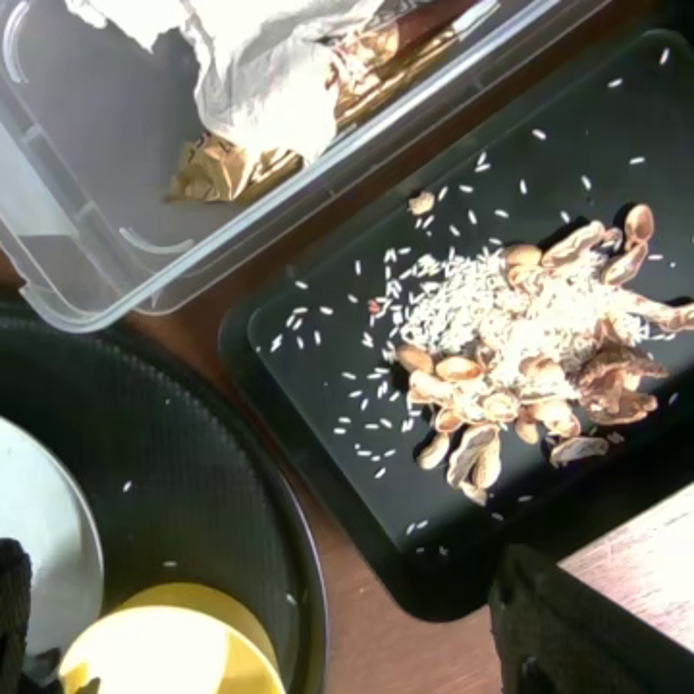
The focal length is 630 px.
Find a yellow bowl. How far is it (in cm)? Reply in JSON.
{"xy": [182, 644], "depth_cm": 35.1}
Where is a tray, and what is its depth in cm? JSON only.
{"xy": [650, 114], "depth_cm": 29.5}
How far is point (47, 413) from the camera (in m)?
0.342
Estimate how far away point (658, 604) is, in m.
0.328
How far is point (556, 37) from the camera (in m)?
0.293
